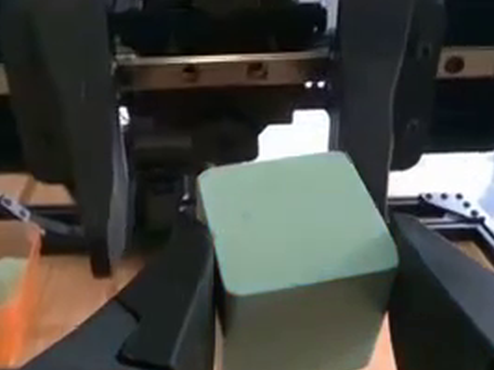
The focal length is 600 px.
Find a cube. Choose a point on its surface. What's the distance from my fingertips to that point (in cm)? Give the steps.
Where the fingertips would meet: at (297, 245), depth ≈ 10.9 cm
Cube: at (296, 270), depth ≈ 9.0 cm
Ahead = object depth - fingertip depth = 9.0 - 10.9 = -1.9 cm
Right of the fingertips ≈ -0.2 cm
Down from the fingertips ≈ 0.1 cm
Distance = √(ahead² + right² + down²) = √((-1.9)² + (-0.2)² + 0.1²) = 1.9 cm
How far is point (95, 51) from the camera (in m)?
0.156
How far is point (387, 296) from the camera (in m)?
0.094
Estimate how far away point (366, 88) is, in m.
0.162
